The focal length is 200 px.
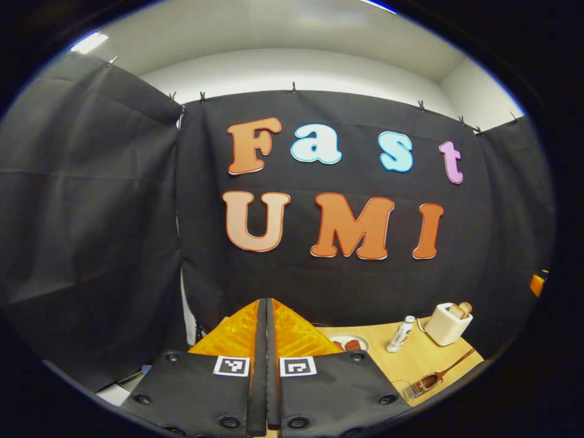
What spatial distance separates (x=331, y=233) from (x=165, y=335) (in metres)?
1.116

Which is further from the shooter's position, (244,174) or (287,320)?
(244,174)

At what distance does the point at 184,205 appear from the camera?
937mm

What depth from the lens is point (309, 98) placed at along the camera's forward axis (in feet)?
2.828

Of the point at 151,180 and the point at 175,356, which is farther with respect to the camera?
the point at 151,180

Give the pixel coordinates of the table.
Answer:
(417,361)

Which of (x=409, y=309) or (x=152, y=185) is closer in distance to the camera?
(x=152, y=185)

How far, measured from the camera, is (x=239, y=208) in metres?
0.915

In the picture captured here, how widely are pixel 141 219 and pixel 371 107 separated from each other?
132.1 centimetres

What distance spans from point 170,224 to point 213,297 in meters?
0.551

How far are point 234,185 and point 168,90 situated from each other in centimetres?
98.5

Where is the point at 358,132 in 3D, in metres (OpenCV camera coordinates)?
(0.342, -0.483, 0.842)

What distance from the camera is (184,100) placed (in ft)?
2.888

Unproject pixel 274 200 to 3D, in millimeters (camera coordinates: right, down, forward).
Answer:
(-81, -97, 887)

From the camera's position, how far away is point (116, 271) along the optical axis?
51.2cm

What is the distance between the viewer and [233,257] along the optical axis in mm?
946

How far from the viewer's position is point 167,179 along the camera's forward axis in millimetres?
852

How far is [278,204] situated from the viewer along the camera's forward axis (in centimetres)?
88.4
